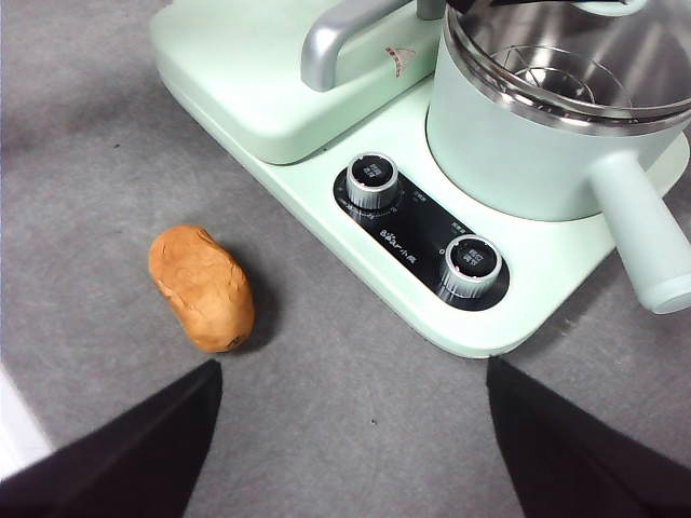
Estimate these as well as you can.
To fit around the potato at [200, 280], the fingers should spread 4.7 cm.
